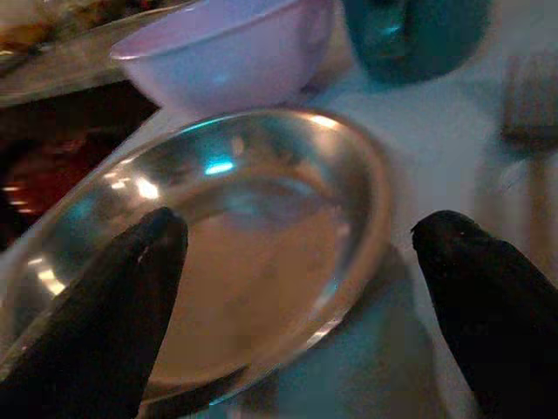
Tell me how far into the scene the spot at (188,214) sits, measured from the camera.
approximately 186 millimeters
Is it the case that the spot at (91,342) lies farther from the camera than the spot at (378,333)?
no
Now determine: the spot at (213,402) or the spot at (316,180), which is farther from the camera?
the spot at (316,180)
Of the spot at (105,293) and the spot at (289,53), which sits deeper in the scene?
the spot at (289,53)
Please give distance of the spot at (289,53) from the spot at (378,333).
approximately 149 millimeters
